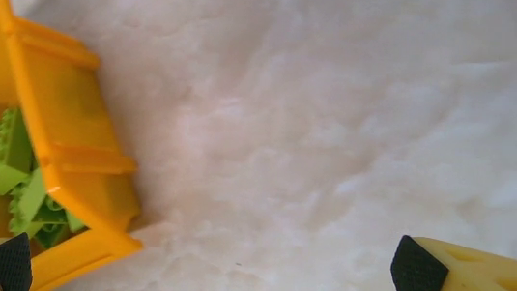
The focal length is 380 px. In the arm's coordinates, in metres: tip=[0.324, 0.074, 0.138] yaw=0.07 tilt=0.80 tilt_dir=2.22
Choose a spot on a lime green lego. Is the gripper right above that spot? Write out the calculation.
Lime green lego: at (7, 158)
Spot straight below the gripper: (326, 219)
Gap right in the picture ≈ -0.208 m
Gap up in the picture ≈ 0.039 m
Picture right, in the arm's axes = (cos(yaw), sin(yaw)) = (cos(0.07), sin(0.07)) = (0.998, 0.070)
Picture up, in the arm's axes = (-sin(yaw), cos(yaw)) = (-0.070, 0.998)
Move = gap right · picture right + gap up · picture up = -0.208 · (0.998, 0.070) + 0.039 · (-0.070, 0.998) = (-0.210, 0.024) m
New position = tip + move = (0.324, 0.074) + (-0.210, 0.024) = (0.114, 0.098) m
Distance to move = √((-0.210)² + 0.024²) = 0.211 m
Lined up (within 0.02 m)? 0.211 ≥ 0.02, so no
